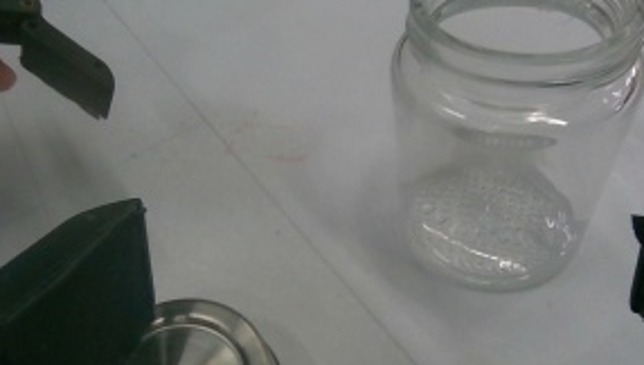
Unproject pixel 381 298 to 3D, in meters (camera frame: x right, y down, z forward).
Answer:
(0.023, 0.045, 0.189)

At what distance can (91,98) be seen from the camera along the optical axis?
20.2 cm

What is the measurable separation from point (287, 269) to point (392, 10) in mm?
205

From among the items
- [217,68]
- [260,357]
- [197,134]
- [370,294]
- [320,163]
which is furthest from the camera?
[217,68]

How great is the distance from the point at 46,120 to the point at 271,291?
0.194 m

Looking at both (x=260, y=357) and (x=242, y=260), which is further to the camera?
(x=242, y=260)

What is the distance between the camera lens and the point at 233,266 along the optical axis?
0.688 feet

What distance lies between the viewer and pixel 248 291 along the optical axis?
20.1cm

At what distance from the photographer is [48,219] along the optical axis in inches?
9.66

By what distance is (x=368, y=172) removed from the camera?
0.235m

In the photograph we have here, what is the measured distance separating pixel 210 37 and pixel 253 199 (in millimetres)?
155

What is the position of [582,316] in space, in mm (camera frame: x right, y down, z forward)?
(94, 49, 172)

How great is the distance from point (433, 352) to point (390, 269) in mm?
38

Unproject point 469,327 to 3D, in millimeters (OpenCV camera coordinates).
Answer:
(54, 53, 176)

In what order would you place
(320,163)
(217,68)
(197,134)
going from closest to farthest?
(320,163) → (197,134) → (217,68)

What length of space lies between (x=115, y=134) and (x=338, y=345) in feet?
0.596

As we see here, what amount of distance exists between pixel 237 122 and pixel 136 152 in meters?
0.056

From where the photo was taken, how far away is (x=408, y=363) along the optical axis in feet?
0.561

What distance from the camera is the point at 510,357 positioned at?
16.7 centimetres

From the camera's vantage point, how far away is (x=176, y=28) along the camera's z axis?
1.151ft

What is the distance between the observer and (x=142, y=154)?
267 millimetres

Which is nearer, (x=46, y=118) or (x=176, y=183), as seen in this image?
(x=176, y=183)

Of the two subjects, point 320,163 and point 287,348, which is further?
point 320,163
